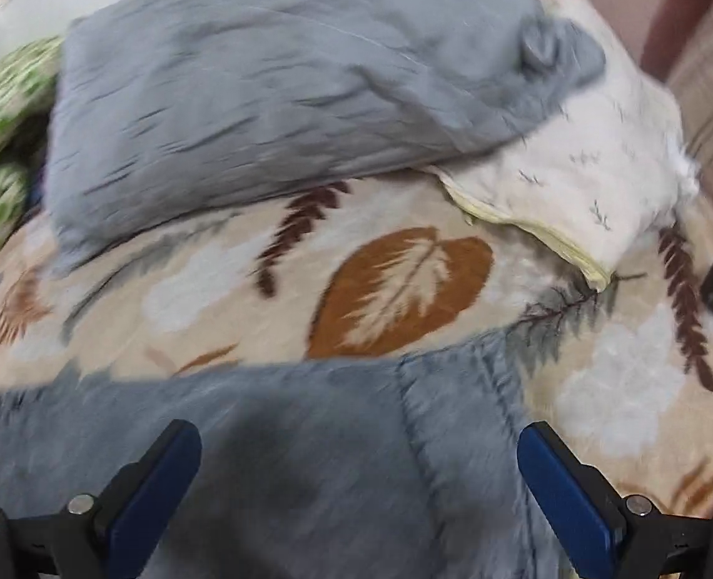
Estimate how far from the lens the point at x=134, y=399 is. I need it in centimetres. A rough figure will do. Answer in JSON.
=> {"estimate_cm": 24}
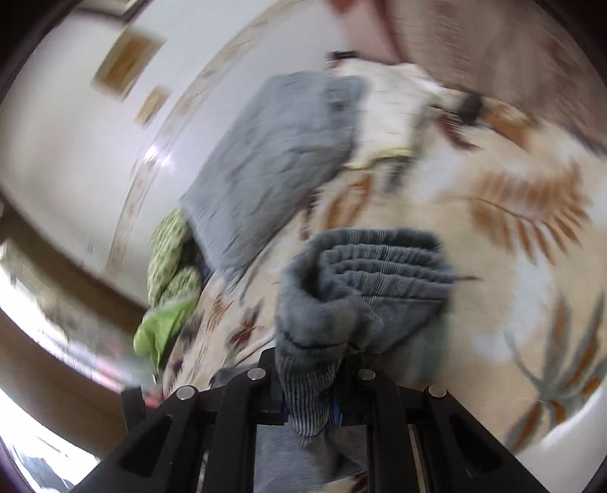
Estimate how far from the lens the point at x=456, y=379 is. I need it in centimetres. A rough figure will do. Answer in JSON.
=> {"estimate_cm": 15}
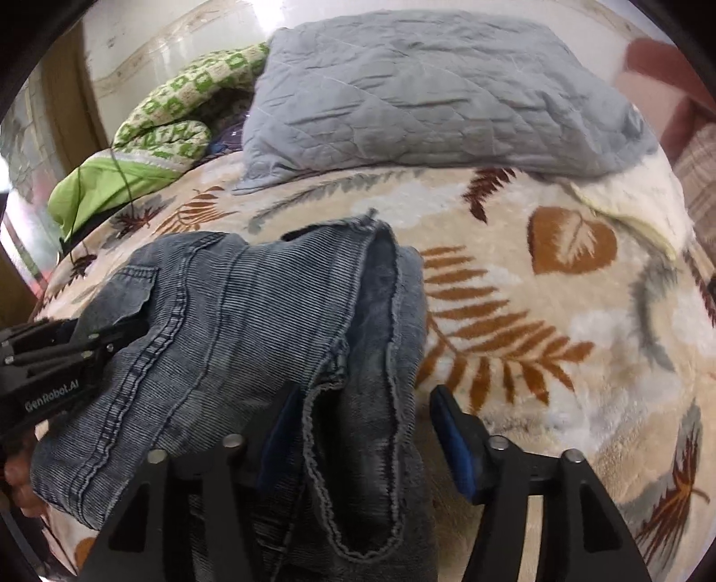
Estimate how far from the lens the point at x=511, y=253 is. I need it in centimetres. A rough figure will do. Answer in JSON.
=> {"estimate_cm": 20}
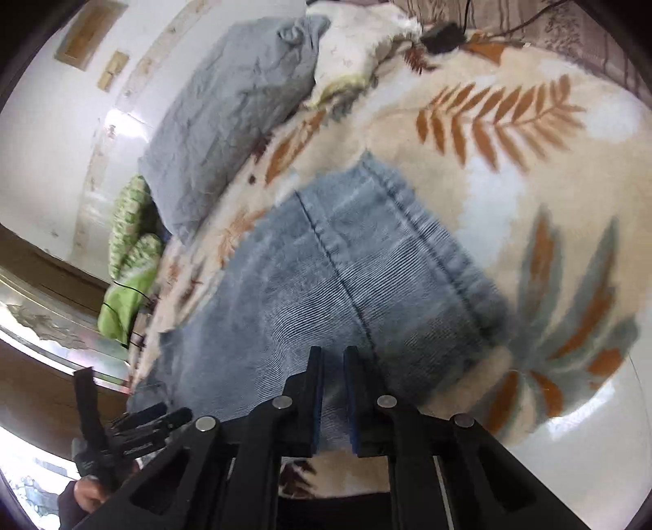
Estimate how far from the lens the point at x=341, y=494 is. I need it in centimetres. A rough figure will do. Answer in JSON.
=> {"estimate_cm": 13}
